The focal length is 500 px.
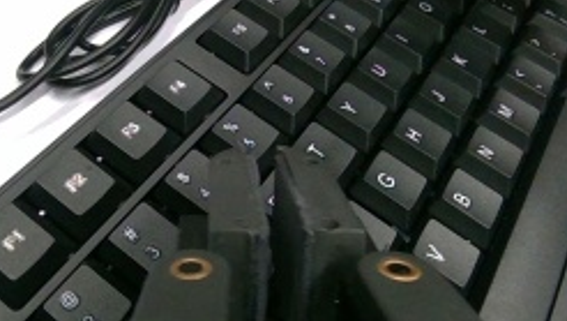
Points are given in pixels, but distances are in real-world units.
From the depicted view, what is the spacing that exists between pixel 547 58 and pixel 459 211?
2.98 inches

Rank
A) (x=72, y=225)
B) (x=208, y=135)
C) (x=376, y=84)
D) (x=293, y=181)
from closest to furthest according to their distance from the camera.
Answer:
(x=293, y=181), (x=72, y=225), (x=208, y=135), (x=376, y=84)

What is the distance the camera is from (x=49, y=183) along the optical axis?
0.356 feet

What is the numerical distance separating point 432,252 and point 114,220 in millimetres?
76

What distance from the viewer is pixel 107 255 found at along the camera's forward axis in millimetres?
106

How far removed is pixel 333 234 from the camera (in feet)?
0.240

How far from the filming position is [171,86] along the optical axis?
131 millimetres

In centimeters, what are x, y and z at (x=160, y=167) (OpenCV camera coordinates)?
(-3.1, 0.2, 12.1)

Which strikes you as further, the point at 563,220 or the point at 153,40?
the point at 153,40

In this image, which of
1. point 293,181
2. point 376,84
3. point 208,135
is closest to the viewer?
point 293,181

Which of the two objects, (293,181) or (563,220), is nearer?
(293,181)

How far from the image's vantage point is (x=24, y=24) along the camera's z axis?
0.160 meters

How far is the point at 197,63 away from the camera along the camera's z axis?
5.61 inches

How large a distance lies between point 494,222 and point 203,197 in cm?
7.5

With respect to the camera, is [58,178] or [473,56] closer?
[58,178]

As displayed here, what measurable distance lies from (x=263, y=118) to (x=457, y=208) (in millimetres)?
55

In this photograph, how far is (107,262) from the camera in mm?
107

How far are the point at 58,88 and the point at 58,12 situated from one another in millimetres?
36

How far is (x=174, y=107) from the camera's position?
128 millimetres

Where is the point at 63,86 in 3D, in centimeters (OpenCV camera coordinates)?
(-6.7, -2.2, 14.4)

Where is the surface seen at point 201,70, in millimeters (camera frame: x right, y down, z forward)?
(-24, -26, 142)

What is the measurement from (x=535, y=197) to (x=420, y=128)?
35mm

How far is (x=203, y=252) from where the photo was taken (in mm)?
69
